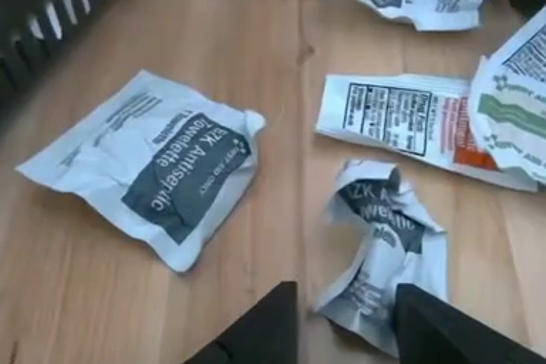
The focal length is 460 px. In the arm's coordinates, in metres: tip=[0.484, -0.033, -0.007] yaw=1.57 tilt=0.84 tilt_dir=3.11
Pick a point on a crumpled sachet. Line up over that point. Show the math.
Crumpled sachet: pixel (373, 254)
Going straight down, the gripper lands at: (352, 301)
Error right in the image ≈ 0.005 m
Error up in the image ≈ 0.010 m
Image right, in the arm's axes = (cos(yaw), sin(yaw)) = (cos(1.57), sin(1.57)) = (0.001, 1.000)
Image up, in the arm's axes = (-sin(yaw), cos(yaw)) = (-1.000, 0.001)
Move = error right · image right + error up · image up = 0.005 · (0.001, 1.000) + 0.010 · (-1.000, 0.001) = (-0.010, 0.005) m
Goal = tip + move = (0.484, -0.033) + (-0.010, 0.005) = (0.474, -0.028) m
Length of the move = √((-0.010)² + 0.005²) = 0.011 m
Lined up before moving (within 0.02 m)? 0.011 < 0.02, so yes
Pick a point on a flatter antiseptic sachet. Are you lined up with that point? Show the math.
Flatter antiseptic sachet: pixel (151, 162)
Going straight down, the gripper lands at: (352, 301)
Error right in the image ≈ -0.052 m
Error up in the image ≈ 0.035 m
Image right, in the arm's axes = (cos(yaw), sin(yaw)) = (cos(1.57), sin(1.57)) = (0.001, 1.000)
Image up, in the arm's axes = (-sin(yaw), cos(yaw)) = (-1.000, 0.001)
Move = error right · image right + error up · image up = -0.052 · (0.001, 1.000) + 0.035 · (-1.000, 0.001) = (-0.035, -0.052) m
Goal = tip + move = (0.484, -0.033) + (-0.035, -0.052) = (0.449, -0.085) m
Length of the move = √((-0.035)² + (-0.052)²) = 0.063 m
Lined up (within 0.02 m)? 0.063 ≥ 0.02, so no
